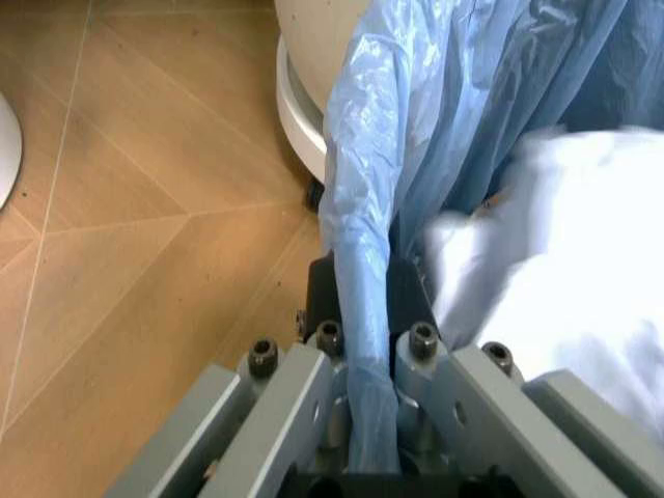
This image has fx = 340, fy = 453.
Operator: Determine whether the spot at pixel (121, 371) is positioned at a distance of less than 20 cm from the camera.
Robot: no
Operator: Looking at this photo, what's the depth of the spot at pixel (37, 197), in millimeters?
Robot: 485 mm
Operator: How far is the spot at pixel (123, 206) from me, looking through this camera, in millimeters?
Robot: 495 mm
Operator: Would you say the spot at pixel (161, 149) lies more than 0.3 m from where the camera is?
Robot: yes
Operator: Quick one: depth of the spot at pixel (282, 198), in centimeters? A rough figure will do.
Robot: 53 cm
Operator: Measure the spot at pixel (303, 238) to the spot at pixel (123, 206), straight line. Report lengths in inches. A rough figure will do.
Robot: 11 in
